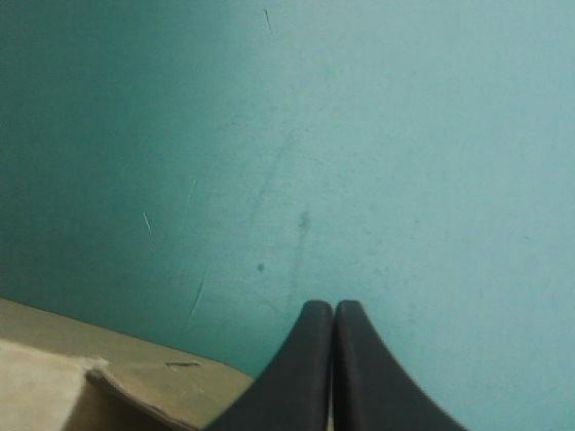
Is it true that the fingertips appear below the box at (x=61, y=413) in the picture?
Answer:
No.
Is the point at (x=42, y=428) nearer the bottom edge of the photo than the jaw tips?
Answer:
Yes.
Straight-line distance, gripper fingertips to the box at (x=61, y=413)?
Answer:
6.6 centimetres in a straight line.
